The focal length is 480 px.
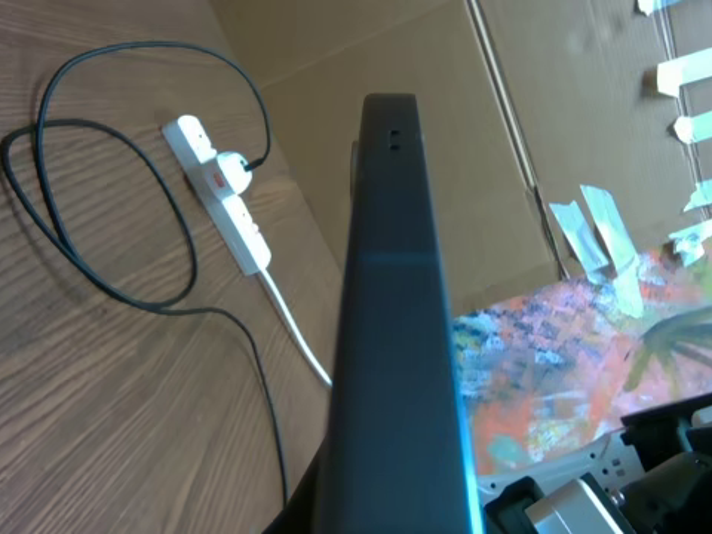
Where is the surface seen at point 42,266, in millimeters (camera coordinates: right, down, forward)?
(-221, 0, 356)

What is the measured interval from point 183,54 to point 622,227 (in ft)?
2.860

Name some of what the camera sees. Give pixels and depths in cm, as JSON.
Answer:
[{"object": "cardboard wall", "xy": [408, 60], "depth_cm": 89.8}]

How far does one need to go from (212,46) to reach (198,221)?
0.411 metres

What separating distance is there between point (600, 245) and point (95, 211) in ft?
3.031

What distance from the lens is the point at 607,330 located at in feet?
3.449

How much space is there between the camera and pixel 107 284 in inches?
15.73

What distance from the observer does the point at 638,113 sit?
88.3 centimetres

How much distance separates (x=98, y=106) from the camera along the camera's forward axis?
0.484 meters

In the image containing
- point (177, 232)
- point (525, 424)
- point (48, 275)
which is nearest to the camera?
point (48, 275)

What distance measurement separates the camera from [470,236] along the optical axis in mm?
1003

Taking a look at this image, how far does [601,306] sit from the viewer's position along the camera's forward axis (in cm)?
103.2

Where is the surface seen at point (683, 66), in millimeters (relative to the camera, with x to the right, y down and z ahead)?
(610, -375, 846)

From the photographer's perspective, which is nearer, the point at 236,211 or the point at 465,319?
the point at 236,211

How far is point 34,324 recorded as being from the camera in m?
0.333

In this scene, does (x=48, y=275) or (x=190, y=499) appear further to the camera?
(x=190, y=499)

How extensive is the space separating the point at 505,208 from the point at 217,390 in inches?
27.63

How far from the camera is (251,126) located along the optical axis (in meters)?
0.862
